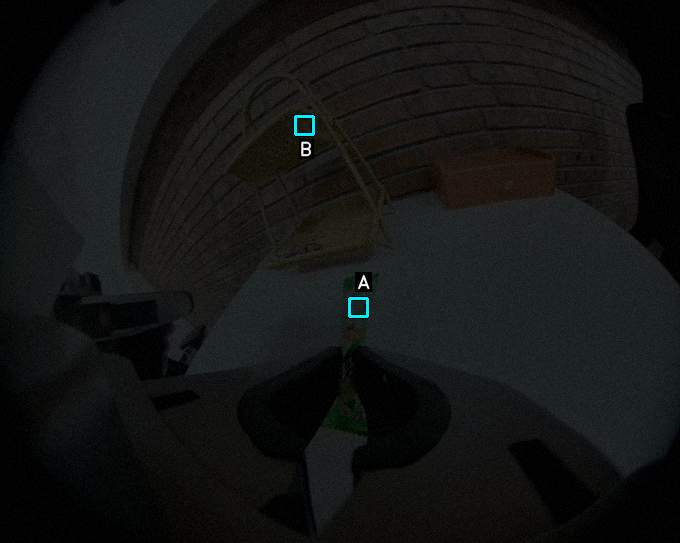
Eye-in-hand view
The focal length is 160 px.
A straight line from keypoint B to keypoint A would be 8.5 inches long.
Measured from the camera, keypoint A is 4.6 inches away.
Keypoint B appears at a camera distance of 6.1 inches.
